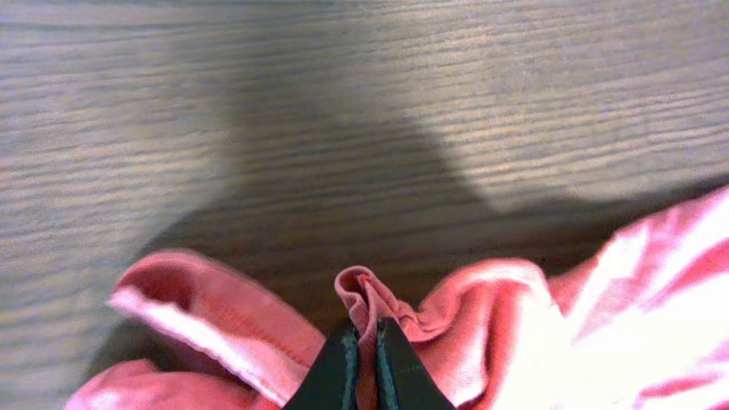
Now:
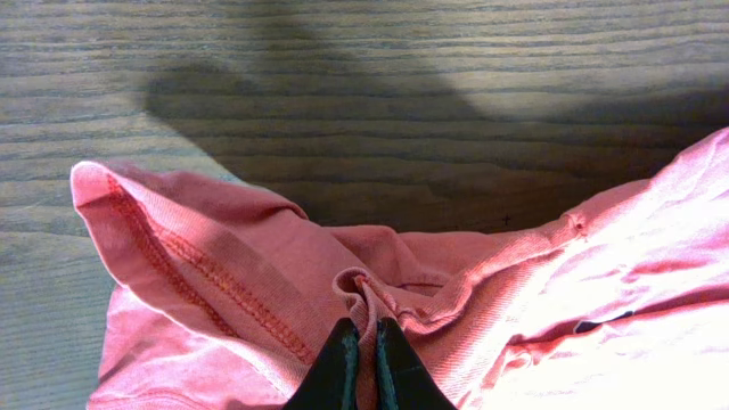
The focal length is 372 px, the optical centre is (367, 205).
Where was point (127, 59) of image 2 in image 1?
[67, 238]
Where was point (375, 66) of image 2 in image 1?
[330, 215]
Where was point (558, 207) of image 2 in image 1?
hidden
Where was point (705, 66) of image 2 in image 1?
[668, 174]
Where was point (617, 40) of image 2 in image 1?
[576, 159]
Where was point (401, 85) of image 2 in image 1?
[359, 231]
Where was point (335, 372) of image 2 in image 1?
on the gripper
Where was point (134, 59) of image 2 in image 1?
[76, 237]
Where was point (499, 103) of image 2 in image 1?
[464, 235]
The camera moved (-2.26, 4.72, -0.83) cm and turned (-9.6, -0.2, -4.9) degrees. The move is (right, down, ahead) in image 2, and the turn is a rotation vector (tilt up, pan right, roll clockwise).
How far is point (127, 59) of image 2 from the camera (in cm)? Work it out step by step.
In image 1: (67, 238)
Lens distortion: small
Without the rotation = (67, 238) rotated by (9.6, 0.2, 4.9) degrees = (69, 150)
Disparity in y = 150 - 59 = 91 px
Pixels from centre = 150 - 205 = -55 px
Depth = (focal length * move down - pixels from centre * move ahead) / disparity = (372 * 4.72 - (-55) * (-0.83)) / 91 = (1755.84 - 45.65) / 91 = 1710.19 / 91 = 18.8 cm
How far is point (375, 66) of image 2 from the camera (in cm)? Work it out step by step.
In image 1: (330, 215)
Lens distortion: small
Without the rotation = (330, 215) rotated by (9.6, 0.2, 4.9) degrees = (333, 149)
Disparity in y = 149 - 66 = 83 px
Pixels from centre = 149 - 205 = -56 px
Depth = (focal length * move down - pixels from centre * move ahead) / disparity = (372 * 4.72 - (-56) * (-0.83)) / 83 = (1755.84 - 46.48) / 83 = 1709.36 / 83 = 20.6 cm
